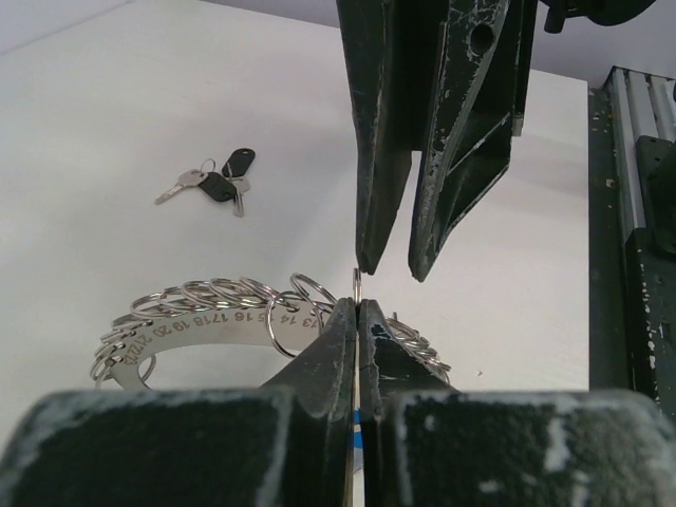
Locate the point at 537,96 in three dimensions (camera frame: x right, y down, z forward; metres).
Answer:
(0.254, -0.200, 0.566)

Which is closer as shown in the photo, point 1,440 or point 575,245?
point 1,440

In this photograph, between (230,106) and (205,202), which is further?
(230,106)

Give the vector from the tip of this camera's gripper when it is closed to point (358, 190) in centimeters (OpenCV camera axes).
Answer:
(0.0, -4.0, 0.7)

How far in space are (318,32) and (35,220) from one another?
0.483 meters

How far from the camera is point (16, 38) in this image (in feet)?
1.917

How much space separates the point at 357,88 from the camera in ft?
0.524

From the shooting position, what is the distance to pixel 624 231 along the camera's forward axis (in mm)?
408

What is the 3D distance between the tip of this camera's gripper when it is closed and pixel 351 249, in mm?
213

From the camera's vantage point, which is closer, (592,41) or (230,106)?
(230,106)

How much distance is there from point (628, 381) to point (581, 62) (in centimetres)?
53.7

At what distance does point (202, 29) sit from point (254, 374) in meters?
0.572

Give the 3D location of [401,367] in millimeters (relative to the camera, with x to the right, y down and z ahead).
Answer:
(13, 22, 88)

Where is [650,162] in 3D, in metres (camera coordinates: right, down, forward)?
(0.320, -0.094, 0.446)

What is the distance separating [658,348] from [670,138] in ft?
1.053

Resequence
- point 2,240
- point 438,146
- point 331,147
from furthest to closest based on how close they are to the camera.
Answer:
point 331,147 → point 2,240 → point 438,146

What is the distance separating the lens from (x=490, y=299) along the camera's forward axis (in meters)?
0.330

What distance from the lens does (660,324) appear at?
0.313 m

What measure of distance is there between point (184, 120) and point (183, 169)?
0.088 m

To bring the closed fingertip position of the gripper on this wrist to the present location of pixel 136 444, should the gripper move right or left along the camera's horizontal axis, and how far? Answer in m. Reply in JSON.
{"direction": "left", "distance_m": 0.021}

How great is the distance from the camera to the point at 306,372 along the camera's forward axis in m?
0.087

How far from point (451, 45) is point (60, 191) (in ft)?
1.211

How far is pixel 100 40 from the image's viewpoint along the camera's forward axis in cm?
61.7

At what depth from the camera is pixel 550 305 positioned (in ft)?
1.073

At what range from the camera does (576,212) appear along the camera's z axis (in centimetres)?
40.4

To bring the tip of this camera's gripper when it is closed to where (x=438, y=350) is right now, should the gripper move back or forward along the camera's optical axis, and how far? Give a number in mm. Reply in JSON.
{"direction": "forward", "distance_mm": 149}

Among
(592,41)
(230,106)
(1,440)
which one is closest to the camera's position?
(1,440)
